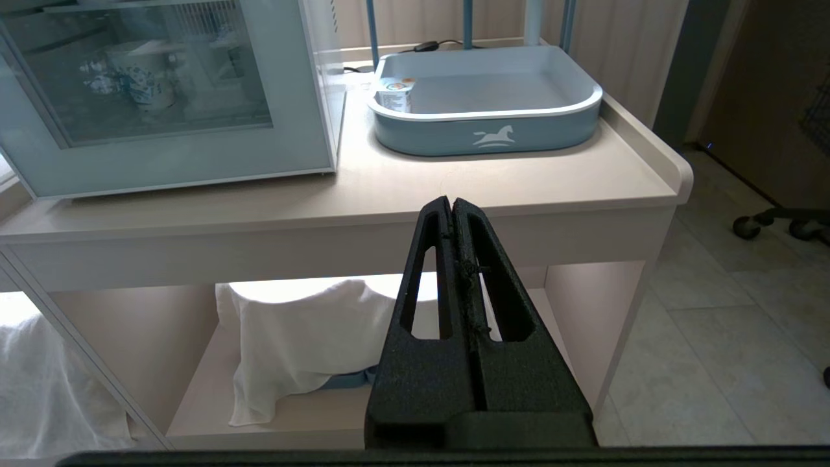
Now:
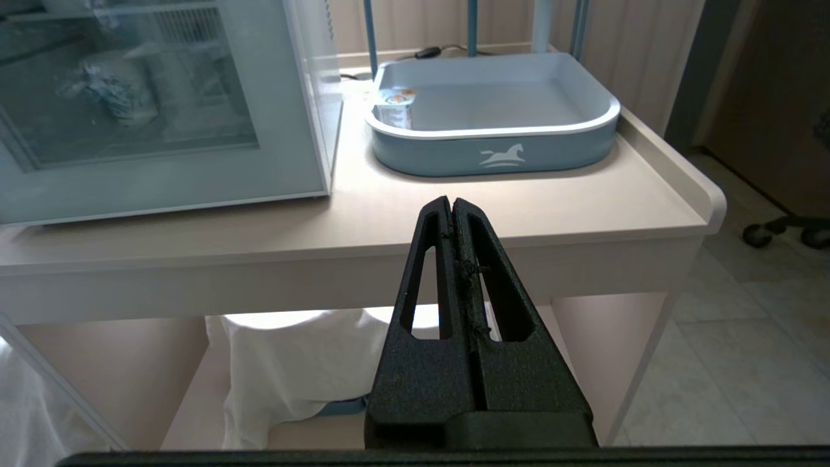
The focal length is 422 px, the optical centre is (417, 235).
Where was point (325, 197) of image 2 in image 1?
[332, 173]
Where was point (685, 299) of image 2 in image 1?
[675, 288]
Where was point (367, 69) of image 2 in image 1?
[369, 62]
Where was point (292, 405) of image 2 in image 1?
[298, 377]
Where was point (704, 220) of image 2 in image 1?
[674, 191]
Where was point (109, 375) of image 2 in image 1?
[127, 346]
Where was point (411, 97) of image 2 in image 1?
[410, 84]
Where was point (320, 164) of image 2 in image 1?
[328, 143]
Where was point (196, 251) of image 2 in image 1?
[216, 219]
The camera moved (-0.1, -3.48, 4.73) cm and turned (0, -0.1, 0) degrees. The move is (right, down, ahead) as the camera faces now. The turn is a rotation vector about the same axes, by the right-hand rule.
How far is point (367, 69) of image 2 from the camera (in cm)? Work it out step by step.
Same point in image 1: (369, 62)
Lens distortion: small
With the camera's turn undone = (369, 62) rotated by (0, 0.1, 0) degrees = (370, 62)
Disparity in y = 62 - 69 = -7 px, too small to triangulate
Estimated depth ≈ 89.9 cm
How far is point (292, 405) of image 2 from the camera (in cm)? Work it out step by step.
Same point in image 1: (298, 377)
Lens distortion: small
With the camera's turn undone = (298, 377) rotated by (0, 0.1, 0) degrees = (299, 377)
Disparity in y = 377 - 405 = -28 px
Pixels from centre = 377 - 235 = 142 px
Depth = (focal length · move down - pixels from centre · move ahead) / disparity = (422 · (-3.48) - 142 · 4.73) / (-28) = (-1468.56 - 671.66) / (-28) = -2140.22 / (-28) = 76.4 cm
